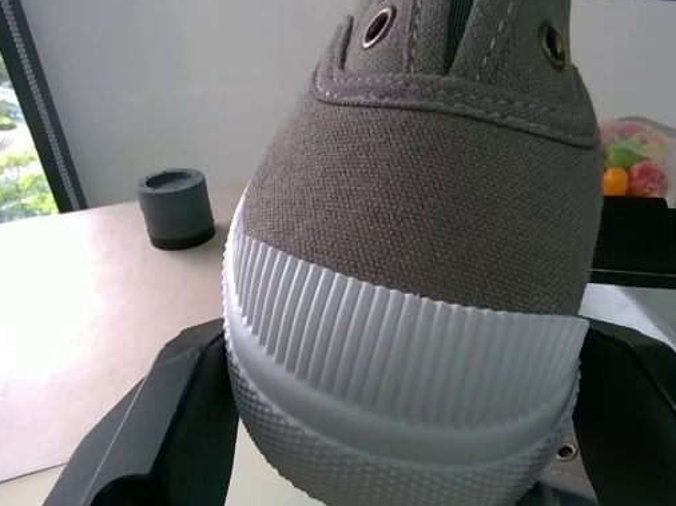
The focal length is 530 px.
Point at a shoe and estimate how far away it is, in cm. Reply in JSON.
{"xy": [416, 224], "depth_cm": 6.8}
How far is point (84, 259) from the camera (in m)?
0.484
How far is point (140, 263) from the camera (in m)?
0.481
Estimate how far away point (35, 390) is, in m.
0.334
